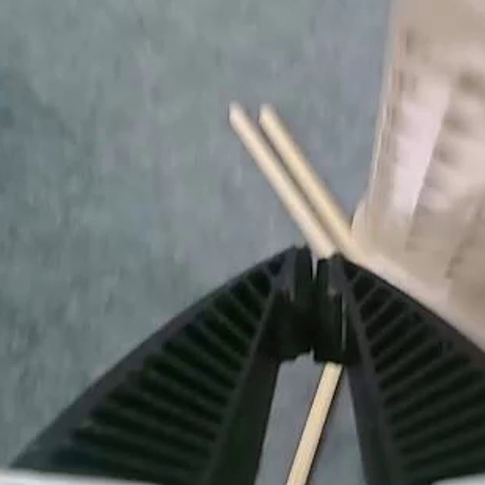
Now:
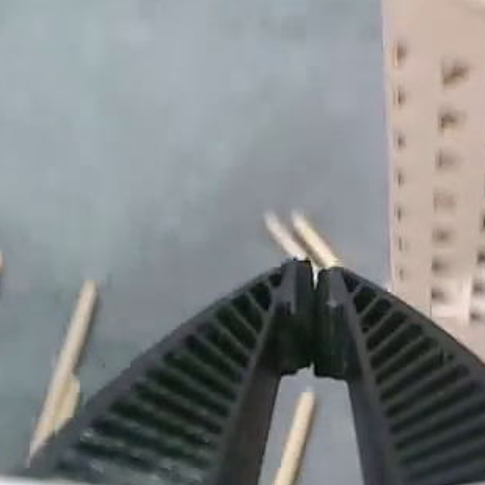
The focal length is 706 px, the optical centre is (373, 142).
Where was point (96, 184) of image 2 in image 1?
[37, 44]
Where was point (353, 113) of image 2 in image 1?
out of view
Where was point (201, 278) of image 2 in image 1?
[158, 173]
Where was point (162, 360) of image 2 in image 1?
on the gripper
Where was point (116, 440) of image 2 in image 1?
on the gripper
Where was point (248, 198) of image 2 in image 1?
[212, 80]
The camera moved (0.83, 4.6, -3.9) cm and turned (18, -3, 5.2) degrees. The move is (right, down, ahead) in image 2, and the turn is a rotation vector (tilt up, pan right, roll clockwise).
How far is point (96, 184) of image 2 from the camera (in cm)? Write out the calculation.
Match in image 1: (37, 44)
Lens distortion: small
Corrected for the turn = (37, 44) rotated by (-18, 3, -5.2) degrees = (80, 296)
Disparity in y = 296 - 184 = 112 px
Pixels from centre = 296 - 142 = 154 px
Depth = (focal length · move down - pixels from centre · move ahead) / disparity = (706 · 4.6 - 154 · (-3.9)) / 112 = (3247.6 - (-600.6)) / 112 = 3848.2 / 112 = 34.4 cm
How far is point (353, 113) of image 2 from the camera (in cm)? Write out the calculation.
Match in image 1: out of view, so can't triangulate
Depth ≈ 36.4 cm
